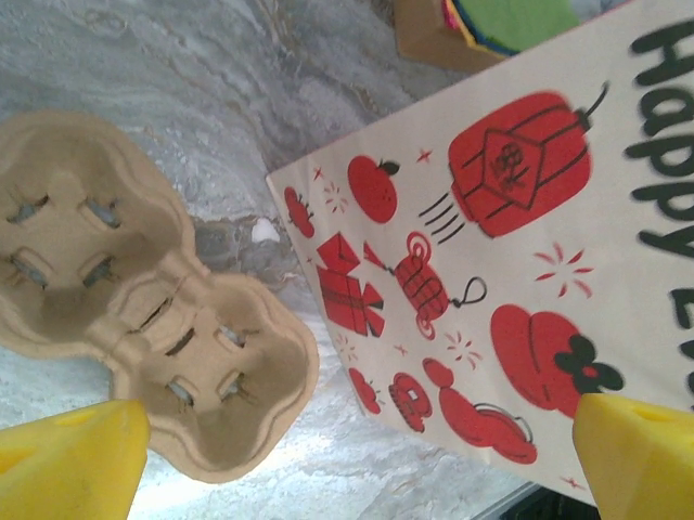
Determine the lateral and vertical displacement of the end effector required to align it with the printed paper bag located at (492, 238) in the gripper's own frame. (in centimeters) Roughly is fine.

6 to the right, 0 up

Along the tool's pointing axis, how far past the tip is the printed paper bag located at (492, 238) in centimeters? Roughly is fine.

10

